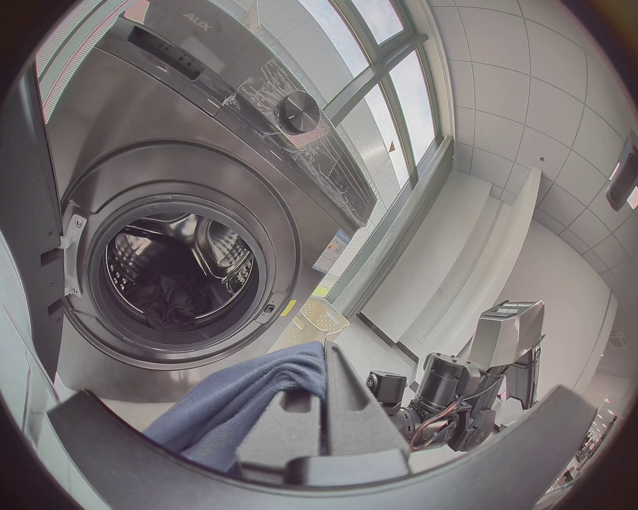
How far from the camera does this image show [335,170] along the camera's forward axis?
286 millimetres

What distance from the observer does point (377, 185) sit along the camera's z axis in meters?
1.652

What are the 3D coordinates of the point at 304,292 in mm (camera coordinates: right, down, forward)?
(-34, 95, 426)

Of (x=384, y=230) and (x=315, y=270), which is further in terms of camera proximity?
(x=384, y=230)

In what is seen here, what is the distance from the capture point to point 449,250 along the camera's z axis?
6.570 feet

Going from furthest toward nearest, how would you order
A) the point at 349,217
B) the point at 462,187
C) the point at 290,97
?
the point at 462,187 > the point at 349,217 > the point at 290,97

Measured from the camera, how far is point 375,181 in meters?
1.607

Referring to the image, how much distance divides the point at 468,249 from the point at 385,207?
135.9 cm

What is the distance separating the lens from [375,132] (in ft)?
4.009

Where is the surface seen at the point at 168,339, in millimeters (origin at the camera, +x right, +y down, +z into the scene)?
(-311, 177, 264)

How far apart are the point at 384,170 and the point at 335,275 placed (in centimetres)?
129.3

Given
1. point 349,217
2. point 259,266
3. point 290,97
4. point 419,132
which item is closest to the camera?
point 290,97

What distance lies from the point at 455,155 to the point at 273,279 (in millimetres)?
3001

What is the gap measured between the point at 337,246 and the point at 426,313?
7.676 feet

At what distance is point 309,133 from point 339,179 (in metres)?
0.101

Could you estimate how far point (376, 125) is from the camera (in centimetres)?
117.6

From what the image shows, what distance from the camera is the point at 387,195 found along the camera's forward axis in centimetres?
187.3

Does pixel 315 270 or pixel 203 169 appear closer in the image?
pixel 203 169

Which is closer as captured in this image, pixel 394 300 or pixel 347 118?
pixel 347 118

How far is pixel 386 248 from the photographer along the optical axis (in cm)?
187.0

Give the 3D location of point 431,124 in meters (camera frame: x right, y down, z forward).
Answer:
(1.394, -1.619, 1.563)

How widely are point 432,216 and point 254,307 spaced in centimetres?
267.3

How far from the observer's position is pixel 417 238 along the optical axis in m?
2.265
